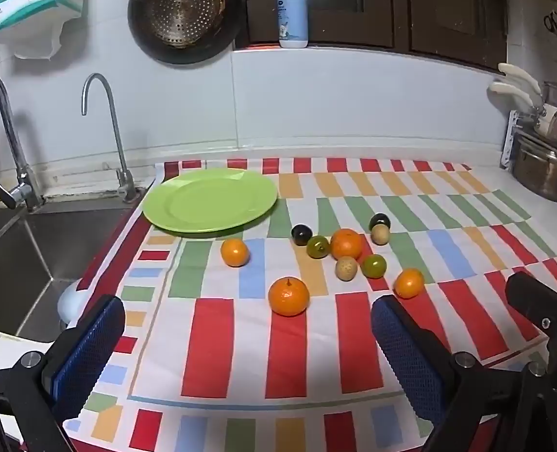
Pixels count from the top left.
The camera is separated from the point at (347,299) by 306 millimeters.
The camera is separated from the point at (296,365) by 239 millimeters.
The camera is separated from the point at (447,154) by 633 millimeters.
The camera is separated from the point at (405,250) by 375 millimeters.
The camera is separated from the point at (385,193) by 519 millimeters.
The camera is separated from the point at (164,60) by 480 millimeters.
